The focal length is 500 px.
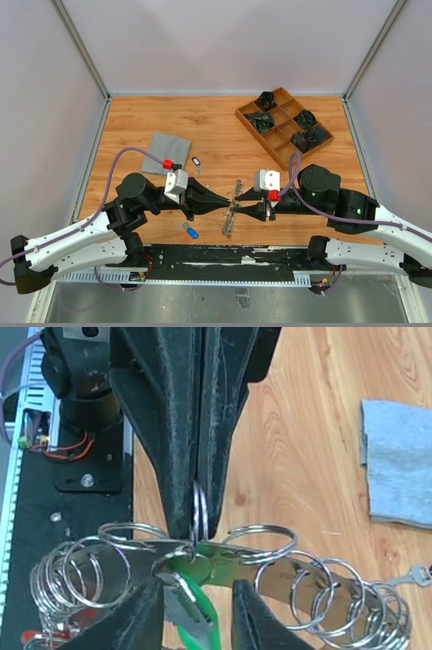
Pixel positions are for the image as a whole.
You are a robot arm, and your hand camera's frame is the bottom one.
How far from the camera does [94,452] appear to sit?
0.546 m

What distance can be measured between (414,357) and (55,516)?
0.528m

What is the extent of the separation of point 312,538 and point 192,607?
40.3cm

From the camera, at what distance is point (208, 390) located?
13.6 cm

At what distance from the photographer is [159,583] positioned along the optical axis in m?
0.144

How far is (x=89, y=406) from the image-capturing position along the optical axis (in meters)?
0.511

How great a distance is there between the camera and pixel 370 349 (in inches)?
27.80

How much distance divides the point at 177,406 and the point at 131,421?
4.2 cm

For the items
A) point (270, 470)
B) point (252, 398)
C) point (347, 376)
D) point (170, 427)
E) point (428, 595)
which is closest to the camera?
point (170, 427)

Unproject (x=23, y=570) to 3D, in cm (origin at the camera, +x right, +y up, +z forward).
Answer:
(-18.3, -7.9, 47.2)

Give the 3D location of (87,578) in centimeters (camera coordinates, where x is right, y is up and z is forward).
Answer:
(-4.2, -2.9, 16.0)

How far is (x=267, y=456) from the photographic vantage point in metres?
0.586

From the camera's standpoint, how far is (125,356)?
0.590 ft

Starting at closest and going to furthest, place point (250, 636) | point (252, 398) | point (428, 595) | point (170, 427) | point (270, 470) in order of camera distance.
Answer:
point (250, 636), point (170, 427), point (428, 595), point (270, 470), point (252, 398)

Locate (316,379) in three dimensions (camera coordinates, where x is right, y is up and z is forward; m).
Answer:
(0.130, 0.141, 0.661)

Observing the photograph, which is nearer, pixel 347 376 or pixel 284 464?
pixel 284 464

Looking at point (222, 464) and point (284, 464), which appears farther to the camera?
point (284, 464)

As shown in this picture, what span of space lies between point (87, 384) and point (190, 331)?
34.7 cm

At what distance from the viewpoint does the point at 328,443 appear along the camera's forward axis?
1.991ft

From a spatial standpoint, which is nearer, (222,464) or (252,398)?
(222,464)

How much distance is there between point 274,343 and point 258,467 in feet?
1.265

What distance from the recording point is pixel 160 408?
154mm

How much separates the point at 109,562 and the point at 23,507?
38.5 cm
